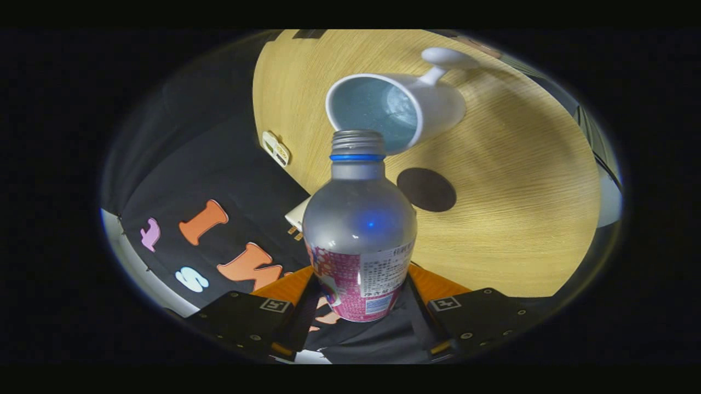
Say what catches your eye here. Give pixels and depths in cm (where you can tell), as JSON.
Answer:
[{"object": "dark round coaster", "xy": [425, 189], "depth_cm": 30.8}, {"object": "round light wooden table", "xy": [520, 219]}]

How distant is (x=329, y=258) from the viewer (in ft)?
0.250

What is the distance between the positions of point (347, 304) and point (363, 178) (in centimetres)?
11.0

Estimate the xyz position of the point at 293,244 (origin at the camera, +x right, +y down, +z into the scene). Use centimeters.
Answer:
(-31.8, 22.1, 63.7)

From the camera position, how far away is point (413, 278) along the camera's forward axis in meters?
0.105

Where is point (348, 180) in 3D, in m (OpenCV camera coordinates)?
(-0.010, -0.016, 0.082)

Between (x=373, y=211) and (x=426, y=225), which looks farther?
(x=426, y=225)

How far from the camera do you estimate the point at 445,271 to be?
47.7 cm

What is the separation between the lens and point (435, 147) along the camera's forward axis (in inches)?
8.71

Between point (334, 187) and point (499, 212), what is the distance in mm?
292

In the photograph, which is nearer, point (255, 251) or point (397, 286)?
point (397, 286)

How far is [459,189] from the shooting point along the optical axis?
0.254 m

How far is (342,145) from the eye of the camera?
7.5 cm

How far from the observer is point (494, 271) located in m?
0.330

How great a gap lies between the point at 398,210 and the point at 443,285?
0.075 metres

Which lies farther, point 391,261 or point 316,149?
point 316,149

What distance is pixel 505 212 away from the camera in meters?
0.219

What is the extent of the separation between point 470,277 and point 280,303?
581 millimetres
